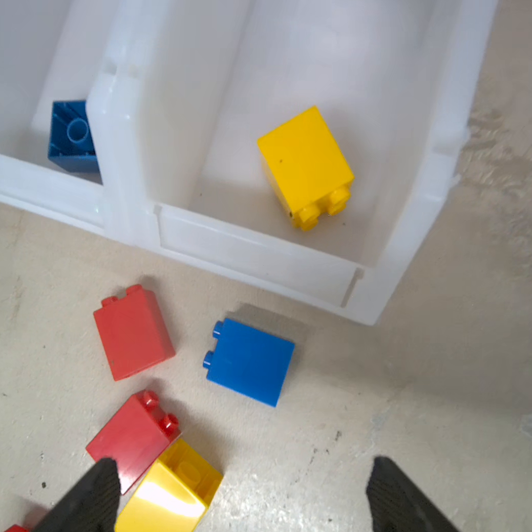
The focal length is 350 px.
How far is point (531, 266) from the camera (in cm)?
17.3
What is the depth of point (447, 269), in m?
0.18
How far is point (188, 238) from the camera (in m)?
0.16
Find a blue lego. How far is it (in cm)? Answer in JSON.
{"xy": [248, 363], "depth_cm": 17.6}
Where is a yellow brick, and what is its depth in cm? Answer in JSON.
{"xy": [306, 167], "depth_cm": 16.0}
